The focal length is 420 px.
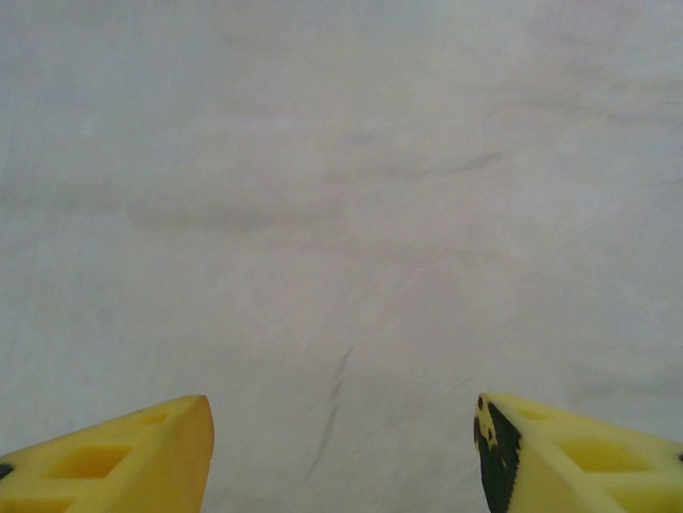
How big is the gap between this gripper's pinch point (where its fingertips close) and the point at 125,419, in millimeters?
44

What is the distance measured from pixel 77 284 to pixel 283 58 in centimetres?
18.2

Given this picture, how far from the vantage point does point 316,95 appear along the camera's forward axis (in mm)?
243

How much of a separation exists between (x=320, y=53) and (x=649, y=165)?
0.202 meters

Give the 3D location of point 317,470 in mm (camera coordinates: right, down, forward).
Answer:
(-6, 67, 132)

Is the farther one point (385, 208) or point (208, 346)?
point (385, 208)

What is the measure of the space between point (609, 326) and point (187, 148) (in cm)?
20.8

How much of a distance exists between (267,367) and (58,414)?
6.9 centimetres

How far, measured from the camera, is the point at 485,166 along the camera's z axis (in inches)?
8.53

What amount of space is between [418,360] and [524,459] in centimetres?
8.4

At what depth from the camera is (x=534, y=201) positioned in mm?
204

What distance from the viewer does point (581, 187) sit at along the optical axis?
0.212 meters

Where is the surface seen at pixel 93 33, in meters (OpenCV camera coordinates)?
(-0.157, -0.145, 0.268)

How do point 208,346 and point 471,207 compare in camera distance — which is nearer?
point 208,346

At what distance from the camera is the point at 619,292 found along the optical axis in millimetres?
177

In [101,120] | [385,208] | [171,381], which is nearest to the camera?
[171,381]

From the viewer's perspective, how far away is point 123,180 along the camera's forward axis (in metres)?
0.197

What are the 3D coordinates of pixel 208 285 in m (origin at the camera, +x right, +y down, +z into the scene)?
(-0.051, 0.011, 0.167)

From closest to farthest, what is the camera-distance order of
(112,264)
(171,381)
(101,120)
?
(171,381) → (112,264) → (101,120)

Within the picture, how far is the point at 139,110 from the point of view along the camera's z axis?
0.743ft

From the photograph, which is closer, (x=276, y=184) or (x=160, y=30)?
(x=276, y=184)

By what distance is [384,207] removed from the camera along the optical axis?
196mm

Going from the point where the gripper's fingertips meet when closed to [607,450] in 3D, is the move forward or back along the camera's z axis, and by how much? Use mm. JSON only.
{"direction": "back", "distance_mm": 23}

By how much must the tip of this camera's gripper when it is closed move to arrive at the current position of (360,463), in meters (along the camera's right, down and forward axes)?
(0.006, 0.031, 0.041)

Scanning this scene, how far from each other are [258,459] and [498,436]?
82 millimetres

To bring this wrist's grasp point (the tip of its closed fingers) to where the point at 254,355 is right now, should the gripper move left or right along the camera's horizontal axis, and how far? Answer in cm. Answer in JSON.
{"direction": "left", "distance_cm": 3.1}

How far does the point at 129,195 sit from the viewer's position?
0.630 ft
